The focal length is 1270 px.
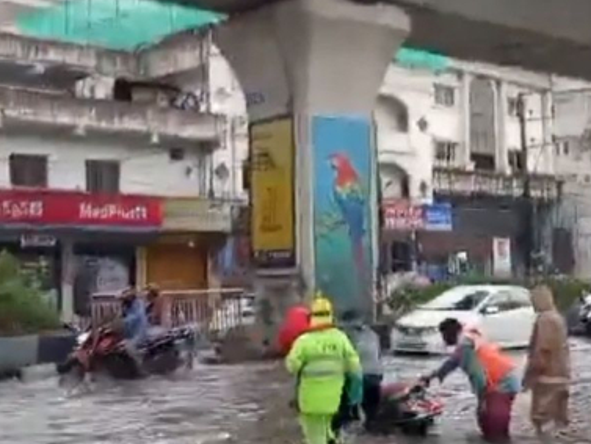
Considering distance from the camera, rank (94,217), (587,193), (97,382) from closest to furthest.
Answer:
(97,382), (94,217), (587,193)

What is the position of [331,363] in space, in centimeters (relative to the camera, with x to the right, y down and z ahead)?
(30, 118, 1067)

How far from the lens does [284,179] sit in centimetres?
2245

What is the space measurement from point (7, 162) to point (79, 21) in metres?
12.0

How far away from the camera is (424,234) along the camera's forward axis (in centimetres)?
4294

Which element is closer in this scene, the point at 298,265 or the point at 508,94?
the point at 298,265

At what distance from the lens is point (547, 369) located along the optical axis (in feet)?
39.8

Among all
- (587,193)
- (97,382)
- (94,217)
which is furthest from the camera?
(587,193)

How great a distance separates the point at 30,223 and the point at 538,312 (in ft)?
75.0

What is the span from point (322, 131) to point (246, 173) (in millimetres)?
2505

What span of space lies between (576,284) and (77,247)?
13.8m

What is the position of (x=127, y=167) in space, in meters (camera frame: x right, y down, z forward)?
(-4.77, -1.57, 36.87)

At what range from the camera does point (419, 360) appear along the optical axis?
22236 mm

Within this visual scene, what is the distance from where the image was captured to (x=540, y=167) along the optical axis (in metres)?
54.0

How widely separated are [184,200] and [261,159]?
13570mm

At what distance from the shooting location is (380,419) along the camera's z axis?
12.2 m

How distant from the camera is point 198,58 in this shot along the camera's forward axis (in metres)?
38.9

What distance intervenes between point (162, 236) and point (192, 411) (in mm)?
21612

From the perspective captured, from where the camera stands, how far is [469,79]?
49.6 metres

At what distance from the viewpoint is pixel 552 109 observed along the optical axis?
187 ft

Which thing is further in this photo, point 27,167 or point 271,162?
point 27,167

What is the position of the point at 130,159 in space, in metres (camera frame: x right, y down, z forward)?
(-4.68, -1.79, 36.89)

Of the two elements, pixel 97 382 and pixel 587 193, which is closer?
pixel 97 382
